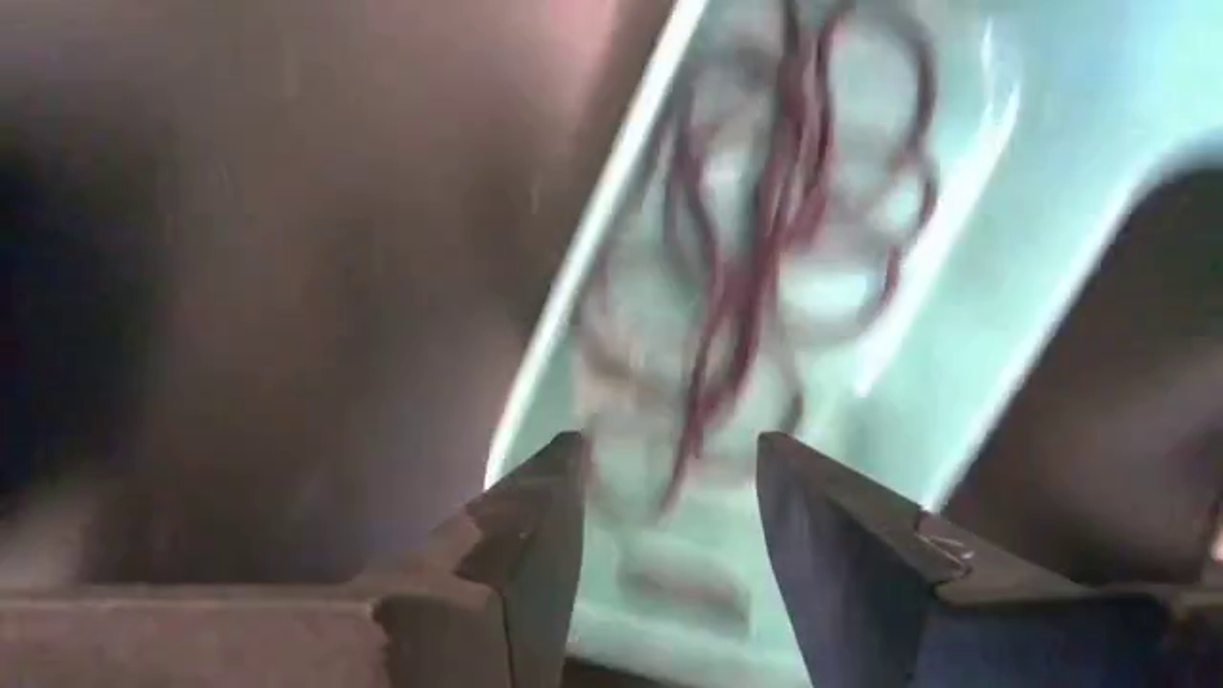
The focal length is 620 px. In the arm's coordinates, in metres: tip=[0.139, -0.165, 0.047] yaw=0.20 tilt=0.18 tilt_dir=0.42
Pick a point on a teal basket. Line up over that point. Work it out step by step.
Teal basket: at (956, 365)
Spot straight below the gripper: (619, 361)
Error right in the picture ~ 0.088 m
Error up in the picture ~ -0.003 m
Picture right, in the arm's axes = (cos(yaw), sin(yaw)) = (cos(0.20), sin(0.20)) = (0.980, 0.199)
Picture up, in the arm's axes = (-sin(yaw), cos(yaw)) = (-0.199, 0.980)
Move = error right * picture right + error up * picture up = 0.088 * (0.980, 0.199) + (-0.003) * (-0.199, 0.980) = (0.087, 0.015) m
Target = tip + move = (0.139, -0.165) + (0.087, 0.015) = (0.226, -0.150) m
Distance to move = sqrt(0.087**2 + 0.015**2) = 0.088 m
Already lined up (within 0.02 m)? 0.088 >= 0.02, so no
